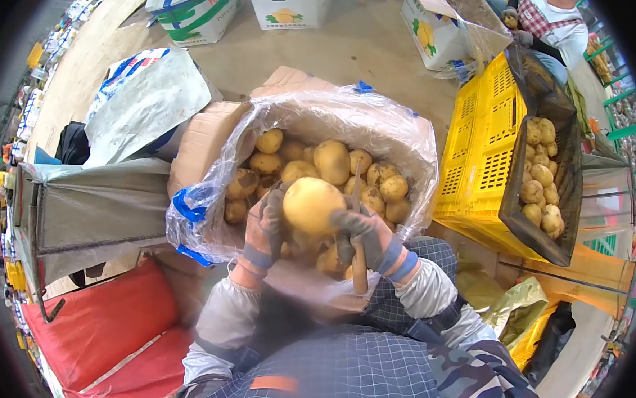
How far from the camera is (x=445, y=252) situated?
1.171 ft

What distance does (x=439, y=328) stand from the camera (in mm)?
274

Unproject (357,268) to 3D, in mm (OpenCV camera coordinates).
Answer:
(63, 109, 336)

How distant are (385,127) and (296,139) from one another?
29.6 centimetres

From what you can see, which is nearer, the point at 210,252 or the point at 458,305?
the point at 458,305

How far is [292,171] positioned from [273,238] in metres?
0.285

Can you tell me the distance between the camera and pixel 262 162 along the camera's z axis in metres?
0.575

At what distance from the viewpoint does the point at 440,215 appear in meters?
0.647

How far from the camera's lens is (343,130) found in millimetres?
460

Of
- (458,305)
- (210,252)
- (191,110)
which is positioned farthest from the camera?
(191,110)

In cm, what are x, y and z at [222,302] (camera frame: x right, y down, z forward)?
(-15.1, 16.1, 29.9)

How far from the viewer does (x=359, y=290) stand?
0.347 metres

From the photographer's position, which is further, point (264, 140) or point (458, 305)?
point (264, 140)

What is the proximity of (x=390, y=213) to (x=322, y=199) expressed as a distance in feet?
0.903

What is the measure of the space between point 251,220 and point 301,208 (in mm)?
83

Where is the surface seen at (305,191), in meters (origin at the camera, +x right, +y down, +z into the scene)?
(-0.016, -0.010, 0.300)

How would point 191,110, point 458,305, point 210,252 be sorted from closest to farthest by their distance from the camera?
point 458,305 → point 210,252 → point 191,110

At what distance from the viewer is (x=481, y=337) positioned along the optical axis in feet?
0.717

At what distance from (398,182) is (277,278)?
1.106 ft

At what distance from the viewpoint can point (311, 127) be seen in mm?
512

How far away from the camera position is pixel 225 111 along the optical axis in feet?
1.471

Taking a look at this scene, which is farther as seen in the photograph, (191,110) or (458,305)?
(191,110)

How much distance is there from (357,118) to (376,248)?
0.917 ft
